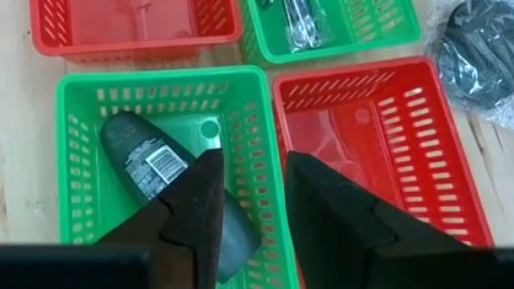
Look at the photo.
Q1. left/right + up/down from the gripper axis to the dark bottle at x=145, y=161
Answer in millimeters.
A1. 51 mm to the left and 58 mm down

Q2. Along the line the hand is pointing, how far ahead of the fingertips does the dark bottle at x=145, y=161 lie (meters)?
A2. Around 0.102 m

